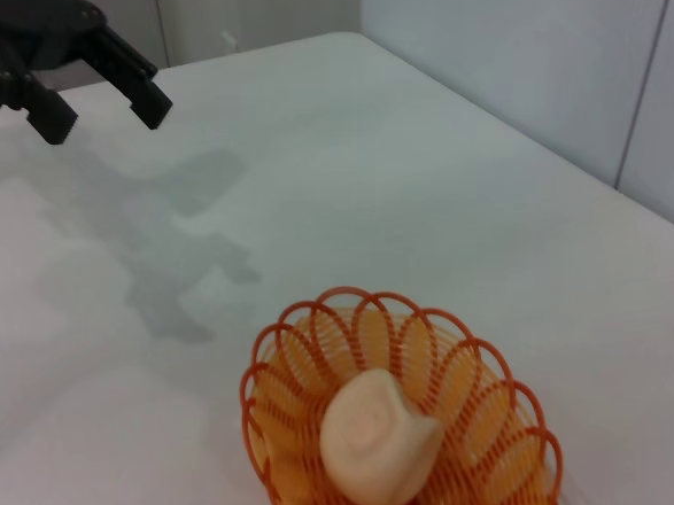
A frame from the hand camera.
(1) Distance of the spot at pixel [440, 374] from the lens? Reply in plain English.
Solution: The camera depth at the spot at pixel [440, 374] is 37.7 centimetres.
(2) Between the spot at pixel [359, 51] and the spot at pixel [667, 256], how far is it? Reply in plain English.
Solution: As the crow flies, the spot at pixel [667, 256] to the spot at pixel [359, 51] is 44.3 centimetres.
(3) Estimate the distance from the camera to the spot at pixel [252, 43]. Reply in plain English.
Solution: Relative to the camera, the spot at pixel [252, 43] sits at a depth of 140.6 centimetres.
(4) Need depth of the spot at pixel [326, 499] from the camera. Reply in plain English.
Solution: Relative to the camera, the spot at pixel [326, 499] sits at a depth of 33.4 centimetres.
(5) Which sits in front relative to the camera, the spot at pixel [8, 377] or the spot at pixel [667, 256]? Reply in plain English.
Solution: From the camera's viewpoint, the closer of the spot at pixel [8, 377] and the spot at pixel [667, 256] is the spot at pixel [8, 377].
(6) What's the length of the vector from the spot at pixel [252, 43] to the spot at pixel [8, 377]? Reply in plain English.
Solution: The direct distance between the spot at pixel [252, 43] and the spot at pixel [8, 377] works out to 110.1 centimetres.
